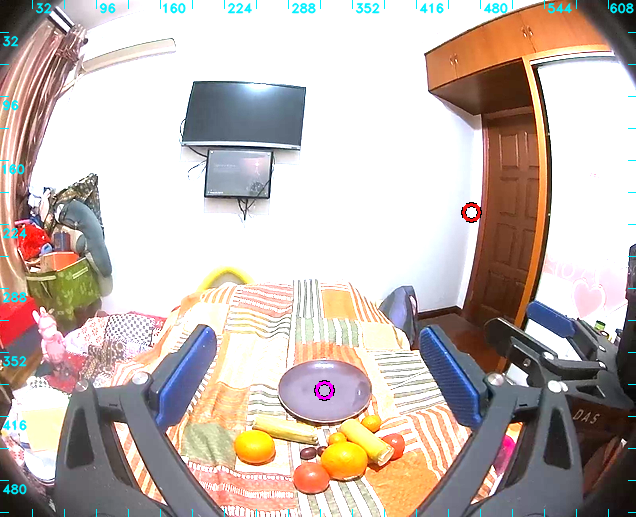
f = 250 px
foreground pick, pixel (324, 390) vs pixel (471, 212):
Pixel (324, 390)
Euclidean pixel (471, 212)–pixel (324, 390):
2.2m
